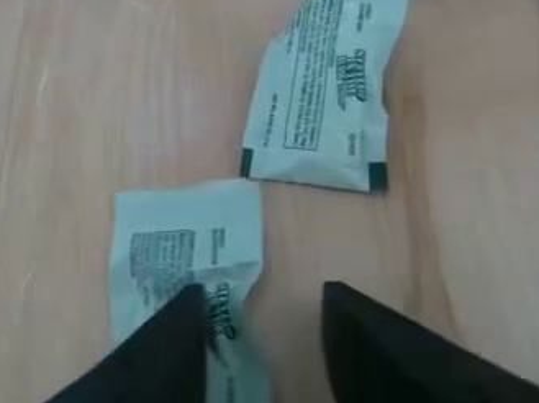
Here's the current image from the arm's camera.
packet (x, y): x=223, y=336
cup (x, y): can't see any cup
